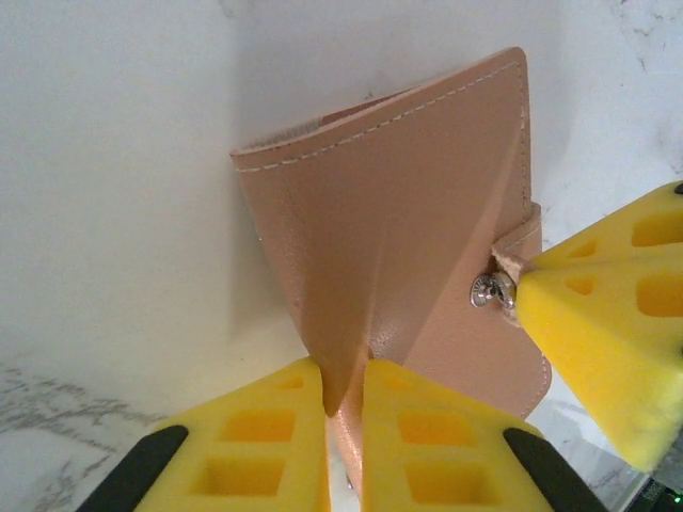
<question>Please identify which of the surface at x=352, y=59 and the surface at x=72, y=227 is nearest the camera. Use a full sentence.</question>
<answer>Between the surface at x=352, y=59 and the surface at x=72, y=227, the one closer to the camera is the surface at x=72, y=227.</answer>
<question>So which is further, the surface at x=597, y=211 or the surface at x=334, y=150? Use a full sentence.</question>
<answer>Seen from the camera, of the surface at x=597, y=211 and the surface at x=334, y=150 the further one is the surface at x=597, y=211.</answer>
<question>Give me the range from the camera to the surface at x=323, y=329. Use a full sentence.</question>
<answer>Looking through the camera, the surface at x=323, y=329 is about 86 mm away.</answer>
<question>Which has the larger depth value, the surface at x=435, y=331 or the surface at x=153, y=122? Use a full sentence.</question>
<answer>Measured from the camera, the farther of the surface at x=435, y=331 and the surface at x=153, y=122 is the surface at x=435, y=331.</answer>
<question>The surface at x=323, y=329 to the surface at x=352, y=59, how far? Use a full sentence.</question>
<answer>The straight-line distance between the surface at x=323, y=329 and the surface at x=352, y=59 is 58 mm.</answer>
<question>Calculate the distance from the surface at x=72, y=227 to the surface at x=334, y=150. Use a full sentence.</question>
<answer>In the real scene, the surface at x=72, y=227 and the surface at x=334, y=150 are separated by 45 mm, point to point.</answer>
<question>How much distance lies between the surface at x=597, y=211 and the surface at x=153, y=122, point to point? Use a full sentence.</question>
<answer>The straight-line distance between the surface at x=597, y=211 and the surface at x=153, y=122 is 183 mm.</answer>
